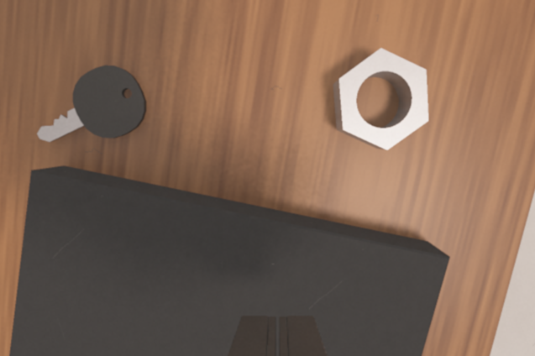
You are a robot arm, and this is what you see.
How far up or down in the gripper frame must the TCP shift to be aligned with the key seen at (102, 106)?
2.7 in up.
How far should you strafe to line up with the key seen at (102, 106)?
Something like 2.8 in to the left.
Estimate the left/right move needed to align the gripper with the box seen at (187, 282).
Around 1.3 in to the left.
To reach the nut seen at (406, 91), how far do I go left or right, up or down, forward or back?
Should be 1.9 in to the right, 2.8 in up and 2.3 in forward.
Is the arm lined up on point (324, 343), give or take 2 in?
yes
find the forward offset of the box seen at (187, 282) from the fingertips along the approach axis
The box seen at (187, 282) is 1.8 in ahead.
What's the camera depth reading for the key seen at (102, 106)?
That's 6.5 in.
